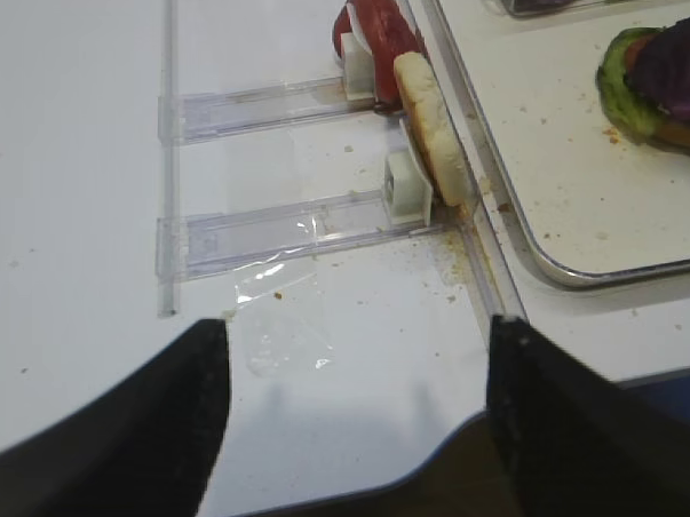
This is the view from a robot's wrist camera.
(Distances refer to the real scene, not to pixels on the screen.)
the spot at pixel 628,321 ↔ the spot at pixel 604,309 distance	0.5 inches
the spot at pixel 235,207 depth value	13.5 inches
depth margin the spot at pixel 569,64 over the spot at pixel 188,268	2.4 inches
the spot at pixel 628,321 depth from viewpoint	11.5 inches
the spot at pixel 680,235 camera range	12.3 inches
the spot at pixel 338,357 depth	11.5 inches
